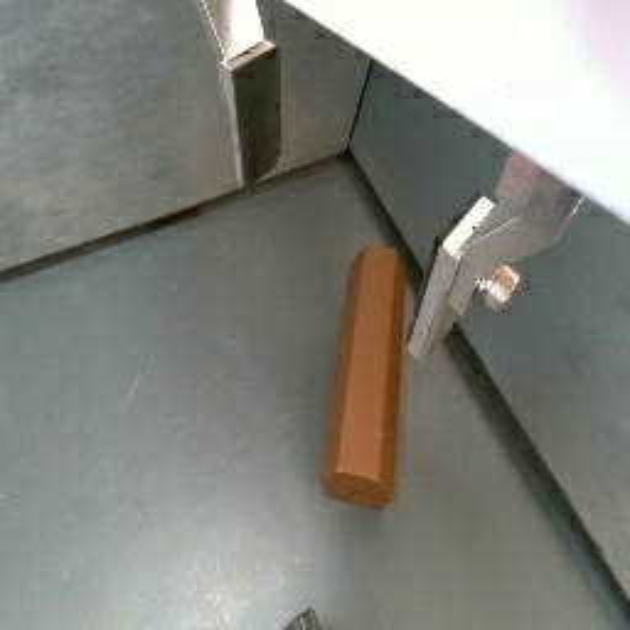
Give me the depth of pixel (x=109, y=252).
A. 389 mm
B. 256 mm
B. 256 mm

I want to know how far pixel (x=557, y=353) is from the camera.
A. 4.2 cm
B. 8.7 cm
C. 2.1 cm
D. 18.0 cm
D. 18.0 cm

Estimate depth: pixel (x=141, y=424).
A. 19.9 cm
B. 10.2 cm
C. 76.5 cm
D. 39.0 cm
A. 19.9 cm

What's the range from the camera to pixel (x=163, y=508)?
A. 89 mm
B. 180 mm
B. 180 mm

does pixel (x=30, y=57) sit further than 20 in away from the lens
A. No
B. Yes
A. No

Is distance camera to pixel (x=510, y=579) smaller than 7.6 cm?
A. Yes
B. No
B. No

